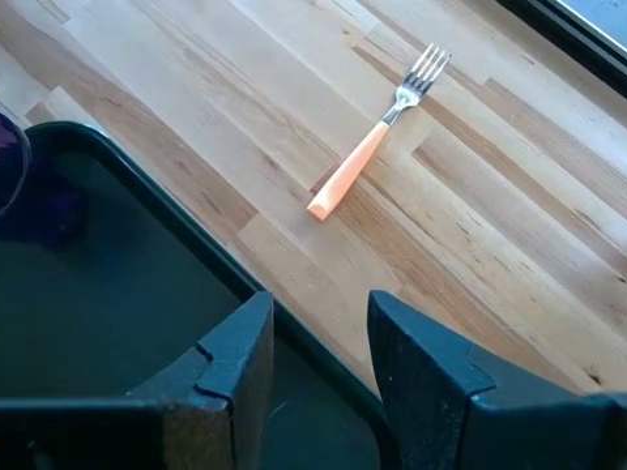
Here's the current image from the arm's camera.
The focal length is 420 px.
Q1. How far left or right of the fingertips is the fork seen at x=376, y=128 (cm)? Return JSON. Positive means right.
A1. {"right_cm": 7.6}

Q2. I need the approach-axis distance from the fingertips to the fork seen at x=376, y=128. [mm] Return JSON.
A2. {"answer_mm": 309}

